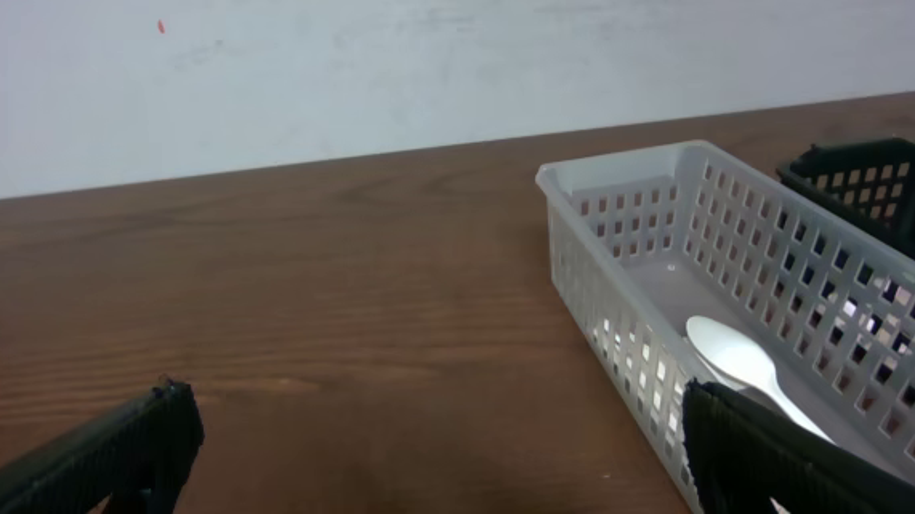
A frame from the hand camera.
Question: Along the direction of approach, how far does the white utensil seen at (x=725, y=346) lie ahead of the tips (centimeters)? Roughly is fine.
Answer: 18 cm from the fingertips.

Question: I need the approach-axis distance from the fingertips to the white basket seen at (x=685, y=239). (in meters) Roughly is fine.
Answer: Still 0.27 m.

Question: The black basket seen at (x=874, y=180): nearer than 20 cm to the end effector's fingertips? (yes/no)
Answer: no

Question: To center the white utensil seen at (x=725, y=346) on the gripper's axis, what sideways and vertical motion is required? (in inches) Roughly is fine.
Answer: Move the gripper 7 in right and 5 in down.

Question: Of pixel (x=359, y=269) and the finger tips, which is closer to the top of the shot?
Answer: Pixel (x=359, y=269) is closer to the top edge than the finger tips.

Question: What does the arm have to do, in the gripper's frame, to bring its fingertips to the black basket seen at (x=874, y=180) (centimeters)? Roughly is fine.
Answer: In the end effector's own frame, reaching the black basket seen at (x=874, y=180) takes a move of 30 cm right, 6 cm down and 26 cm forward.

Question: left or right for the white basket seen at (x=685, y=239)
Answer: Confirmed: right.

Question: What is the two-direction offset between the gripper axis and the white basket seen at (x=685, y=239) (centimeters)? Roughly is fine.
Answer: The alignment correction needed for the white basket seen at (x=685, y=239) in the gripper frame is 19 cm right and 11 cm down.

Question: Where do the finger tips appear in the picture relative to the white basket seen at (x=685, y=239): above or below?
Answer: The finger tips appear below the white basket seen at (x=685, y=239) in the picture.

